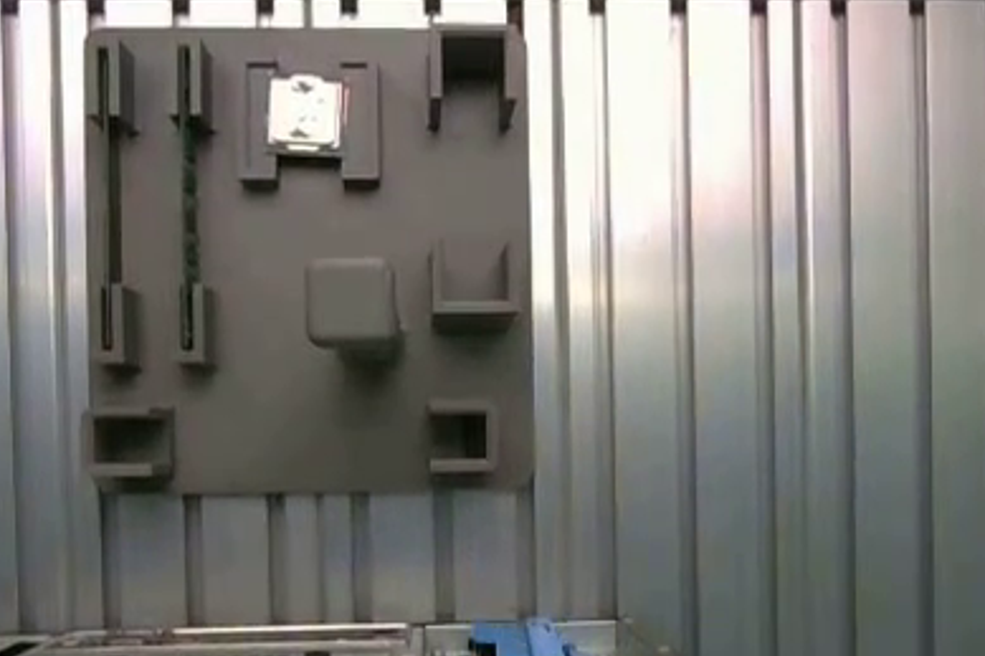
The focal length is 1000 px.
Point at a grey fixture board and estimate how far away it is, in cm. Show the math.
Position in the image: (310, 196)
Edges: (305, 30), (309, 489)
Size in the image = √((309 - 305)² + (489 - 30)²) = 459 px
Real size ≈ 21.3 cm
Distance from the camera = focal length × real size / size in the image = 1000 × 21.3 / 459 = 46.4 cm
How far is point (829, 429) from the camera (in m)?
0.49
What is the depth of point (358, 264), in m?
0.33
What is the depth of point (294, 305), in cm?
46.7
